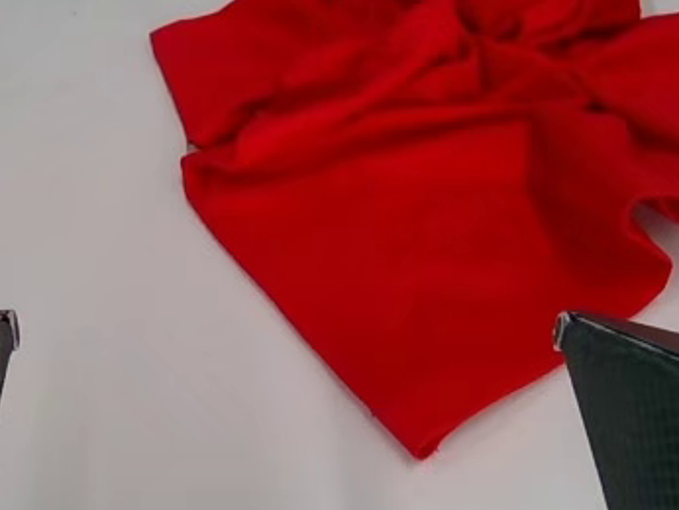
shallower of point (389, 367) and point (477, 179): point (389, 367)
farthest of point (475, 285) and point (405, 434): point (475, 285)
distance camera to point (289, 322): 10.1 in
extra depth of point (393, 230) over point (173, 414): 1.9 in
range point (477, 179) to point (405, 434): 4.6 in
